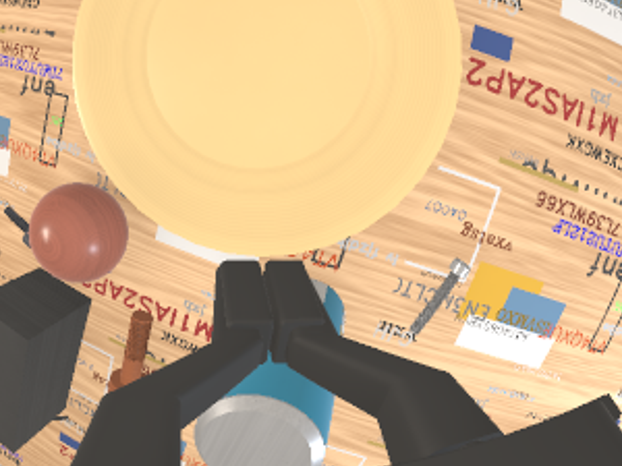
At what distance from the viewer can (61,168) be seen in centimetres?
27.9

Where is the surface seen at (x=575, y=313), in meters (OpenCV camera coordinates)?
(0.185, 0.059, 0.266)

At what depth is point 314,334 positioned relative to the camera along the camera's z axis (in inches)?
3.05

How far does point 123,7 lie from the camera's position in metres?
0.234

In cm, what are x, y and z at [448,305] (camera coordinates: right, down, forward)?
(9.0, 4.7, 27.4)

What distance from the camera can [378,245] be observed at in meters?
0.268

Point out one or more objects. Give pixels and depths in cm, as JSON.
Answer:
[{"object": "ball", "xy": [77, 233], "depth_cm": 22.4}, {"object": "block", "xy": [23, 355], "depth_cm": 23.4}, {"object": "can", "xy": [270, 419], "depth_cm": 15.1}, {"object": "bolt", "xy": [440, 295], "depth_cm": 26.3}, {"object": "plate", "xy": [266, 61], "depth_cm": 24.2}]

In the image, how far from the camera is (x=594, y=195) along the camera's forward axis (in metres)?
0.246

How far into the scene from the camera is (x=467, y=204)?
0.256 metres

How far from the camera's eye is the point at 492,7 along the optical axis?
8.83 inches

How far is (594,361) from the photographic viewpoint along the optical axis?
27.3 centimetres
